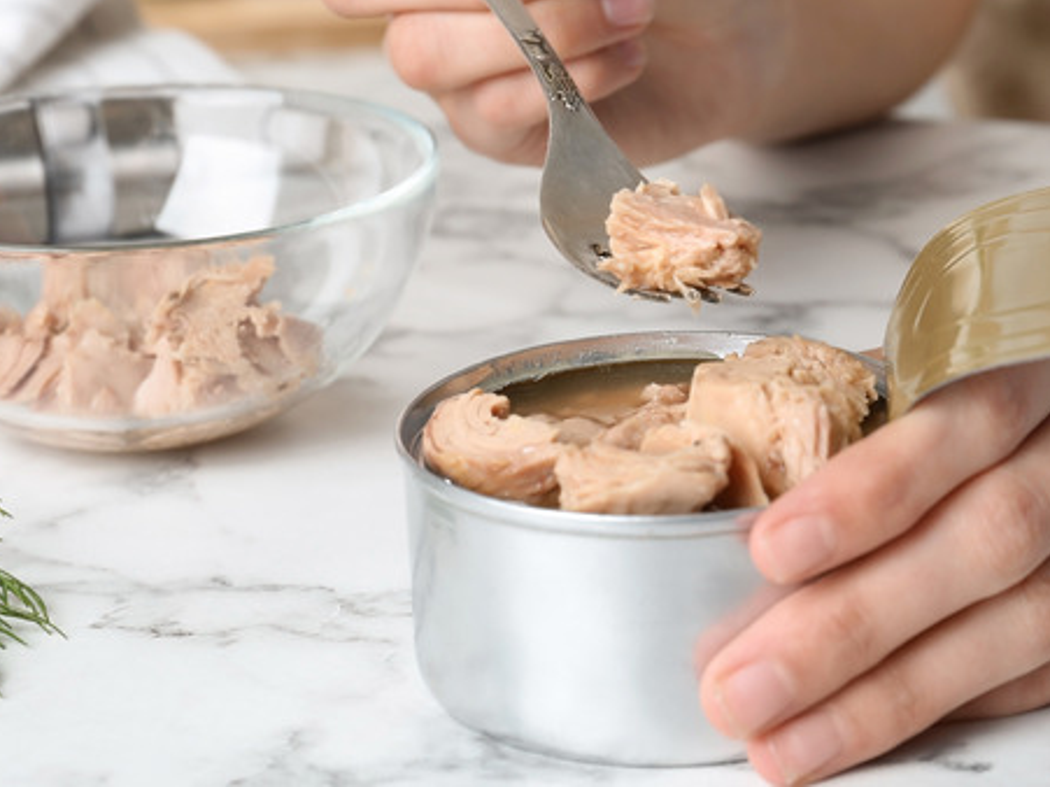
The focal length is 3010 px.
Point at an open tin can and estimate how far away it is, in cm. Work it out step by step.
Location: (576, 587)
Edges: (534, 350), (608, 760)
Size in the image = √((608 − 534)² + (760 − 350)²) = 417 px
True size ≈ 7.1 cm
Distance = focal length × true size ÷ size in the image = 3010 × 7.1 ÷ 417 = 51.2 cm
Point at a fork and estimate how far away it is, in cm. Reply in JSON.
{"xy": [569, 115], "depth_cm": 68.3}
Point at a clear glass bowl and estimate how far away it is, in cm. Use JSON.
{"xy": [126, 254], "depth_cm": 63.2}
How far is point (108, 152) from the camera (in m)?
0.764
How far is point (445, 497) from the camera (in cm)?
51.3
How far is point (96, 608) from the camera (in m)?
0.583
